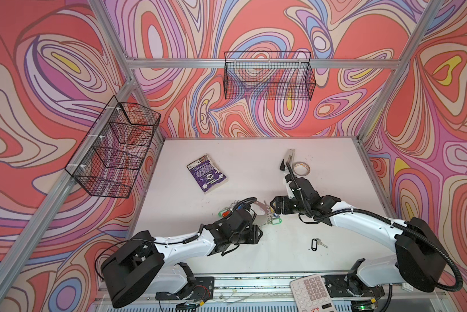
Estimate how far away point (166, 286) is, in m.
0.568
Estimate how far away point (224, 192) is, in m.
1.007
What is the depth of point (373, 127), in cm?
118.6
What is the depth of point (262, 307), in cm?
71.2
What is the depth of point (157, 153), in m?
1.215
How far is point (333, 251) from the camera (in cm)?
83.7
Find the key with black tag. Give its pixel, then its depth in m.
(315, 242), 0.856 m
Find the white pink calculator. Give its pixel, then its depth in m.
(314, 301), 0.705 m
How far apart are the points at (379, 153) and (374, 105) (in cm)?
25.5
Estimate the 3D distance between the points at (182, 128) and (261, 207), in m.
0.662
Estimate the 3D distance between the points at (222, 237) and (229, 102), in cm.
71.8
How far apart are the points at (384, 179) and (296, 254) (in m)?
0.624
